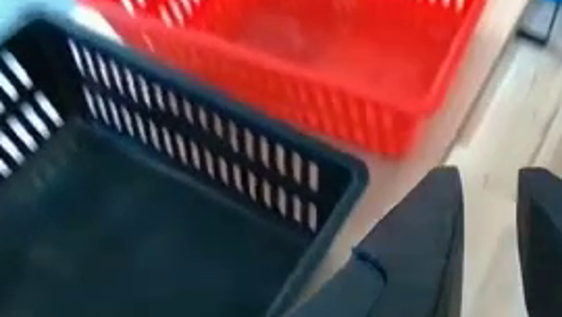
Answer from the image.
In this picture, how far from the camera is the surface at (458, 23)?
roughly 322 millimetres
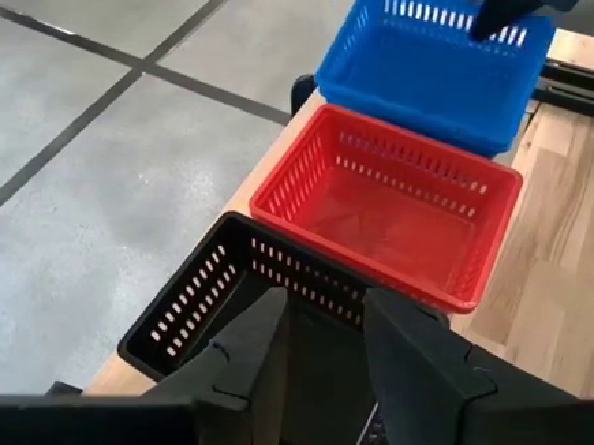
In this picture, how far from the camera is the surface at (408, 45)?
roughly 464 millimetres
